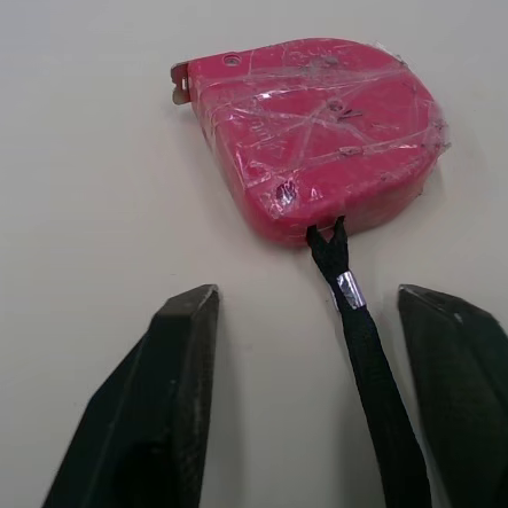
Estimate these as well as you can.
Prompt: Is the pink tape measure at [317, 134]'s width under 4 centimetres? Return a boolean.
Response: false

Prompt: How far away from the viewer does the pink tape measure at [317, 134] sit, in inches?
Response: approx. 4.1 inches

